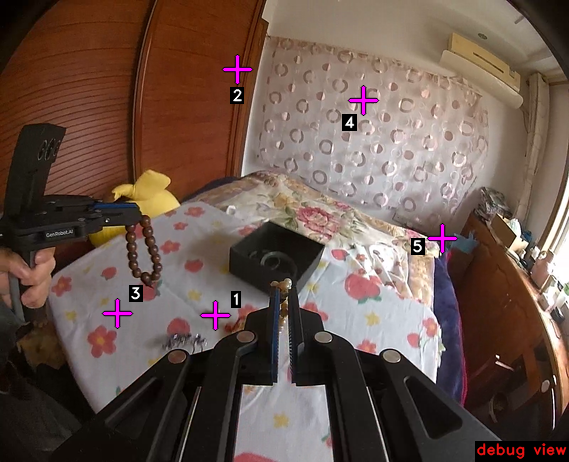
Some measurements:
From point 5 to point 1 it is 2.2 metres.
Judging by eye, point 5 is 1.8 metres from the camera.
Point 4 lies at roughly 1.6 metres from the camera.
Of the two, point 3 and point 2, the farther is point 2.
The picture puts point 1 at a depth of 0.3 metres.
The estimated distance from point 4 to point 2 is 1.2 metres.
